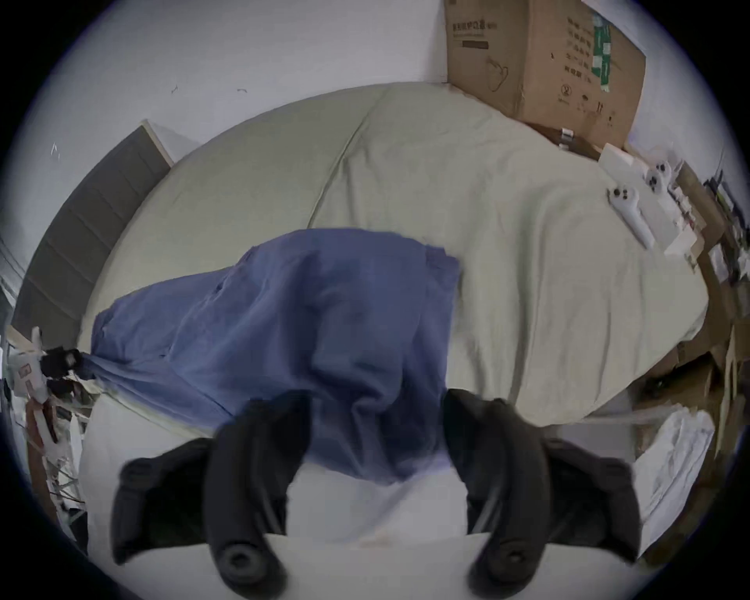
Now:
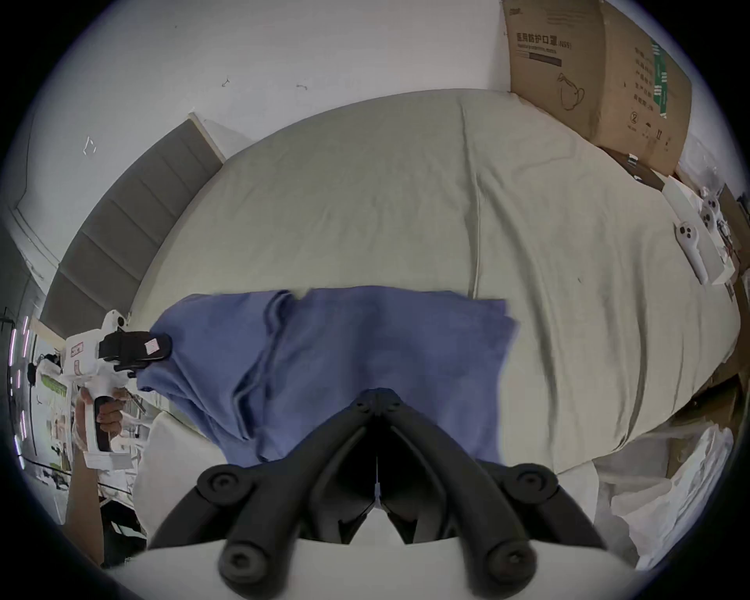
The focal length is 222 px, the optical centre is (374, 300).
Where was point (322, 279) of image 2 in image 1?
[200, 263]
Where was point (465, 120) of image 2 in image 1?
[373, 109]
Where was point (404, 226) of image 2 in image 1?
[264, 212]
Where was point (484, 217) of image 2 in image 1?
[333, 193]
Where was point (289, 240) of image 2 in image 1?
[190, 234]
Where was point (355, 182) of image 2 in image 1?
[248, 178]
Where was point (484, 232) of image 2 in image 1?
[327, 206]
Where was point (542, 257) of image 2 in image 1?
[380, 220]
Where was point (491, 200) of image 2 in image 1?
[348, 177]
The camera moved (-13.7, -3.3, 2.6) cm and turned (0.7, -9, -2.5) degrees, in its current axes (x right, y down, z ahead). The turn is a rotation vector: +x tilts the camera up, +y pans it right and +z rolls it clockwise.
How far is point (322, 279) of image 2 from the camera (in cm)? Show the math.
Same point in image 1: (200, 263)
Lens distortion: too large to triangulate
Depth ≈ 25.2 cm
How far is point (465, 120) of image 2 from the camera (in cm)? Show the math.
Same point in image 1: (373, 109)
Lens distortion: too large to triangulate
Depth ≈ 39.4 cm
